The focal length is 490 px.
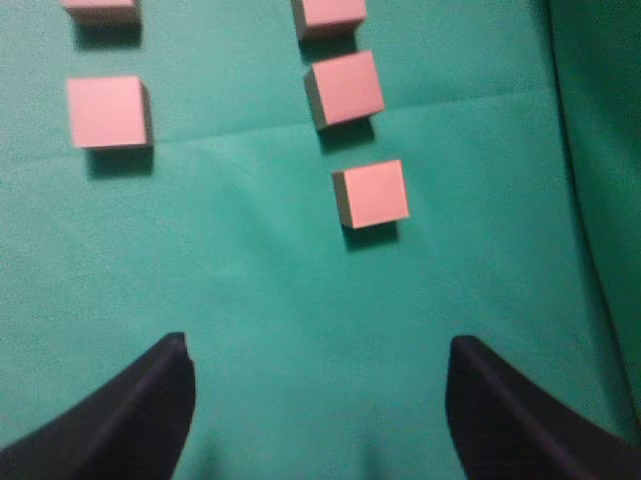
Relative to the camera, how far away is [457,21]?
0.904 feet

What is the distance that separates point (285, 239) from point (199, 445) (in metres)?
0.122

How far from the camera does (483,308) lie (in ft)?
0.954

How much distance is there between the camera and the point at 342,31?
0.255 meters

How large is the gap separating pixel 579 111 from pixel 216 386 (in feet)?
0.813

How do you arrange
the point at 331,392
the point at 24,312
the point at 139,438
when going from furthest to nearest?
the point at 331,392
the point at 24,312
the point at 139,438

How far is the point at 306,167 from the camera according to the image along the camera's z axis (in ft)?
0.872

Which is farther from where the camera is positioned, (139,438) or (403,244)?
(403,244)

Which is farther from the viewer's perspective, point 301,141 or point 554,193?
point 554,193

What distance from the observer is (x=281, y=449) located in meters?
0.278

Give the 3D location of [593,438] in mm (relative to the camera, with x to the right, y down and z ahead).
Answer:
(41, 33, 75)

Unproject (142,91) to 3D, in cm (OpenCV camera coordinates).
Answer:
(-8.3, -6.1, 22.9)

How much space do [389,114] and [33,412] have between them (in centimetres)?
24.3

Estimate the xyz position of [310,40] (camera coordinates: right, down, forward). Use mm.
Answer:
(-6, -96, 261)

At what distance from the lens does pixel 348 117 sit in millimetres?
239

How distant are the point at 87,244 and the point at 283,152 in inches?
4.33

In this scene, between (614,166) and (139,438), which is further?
(614,166)

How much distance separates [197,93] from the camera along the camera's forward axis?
25.3 cm

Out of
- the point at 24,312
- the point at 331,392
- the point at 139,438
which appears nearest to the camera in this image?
the point at 139,438

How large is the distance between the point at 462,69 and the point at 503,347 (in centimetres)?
16.5

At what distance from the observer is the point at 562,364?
303mm

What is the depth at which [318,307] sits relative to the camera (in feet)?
0.899
